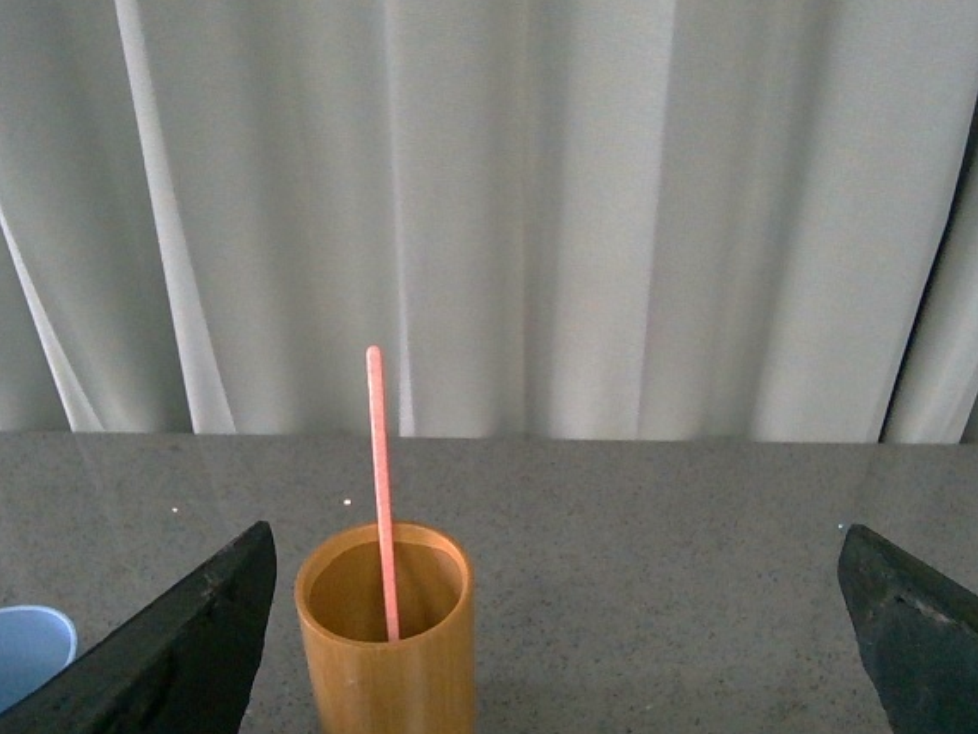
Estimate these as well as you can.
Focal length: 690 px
How should I move — left/right, up/down — so the gripper aims at the blue cup?
243 millimeters to the left, 204 millimeters down.
Advance the TCP 200 millimeters along its approach direction: would it remain short of the blue cup?
No.
